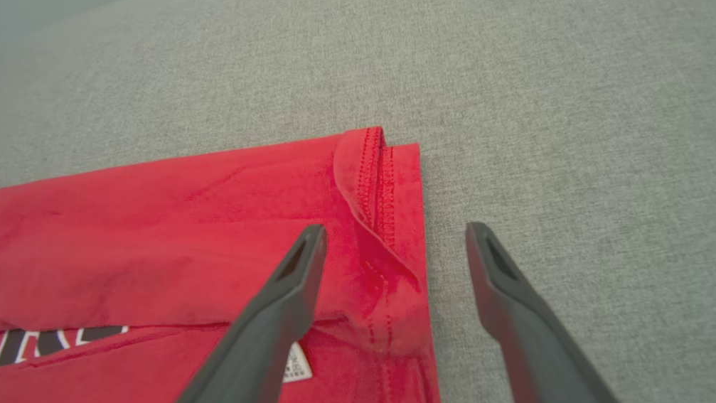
Q1. How far does the camera sit from the garment seen at <140, 235>, in metres? Format: JSON
A1. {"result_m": 0.179}

Q2. Is the spot at pixel <667, 271> more than 0.3 m from where the picture was taken? Format: JSON
A2. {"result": false}

Q3. Identify whichever of the spot at pixel <92, 15> and the spot at pixel <122, 264> lies farther from the camera. Format: JSON
A3. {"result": "spot at pixel <92, 15>"}

Q4. The spot at pixel <281, 117> — depth, in metres? Format: JSON
A4. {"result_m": 0.206}

Q5. From where the camera sits, does the spot at pixel <311, 376> lie nearer than the spot at pixel <98, 28>? Format: JSON
A5. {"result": true}

Q6. How far into the scene is the spot at pixel <529, 276>, counting from the camera, in metres? Format: JSON
A6. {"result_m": 0.138}

Q7. Quick check: how far is the garment seen at <140, 235> from the spot at pixel <667, 271>, in metres? Format: JSON
A7. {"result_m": 0.234}

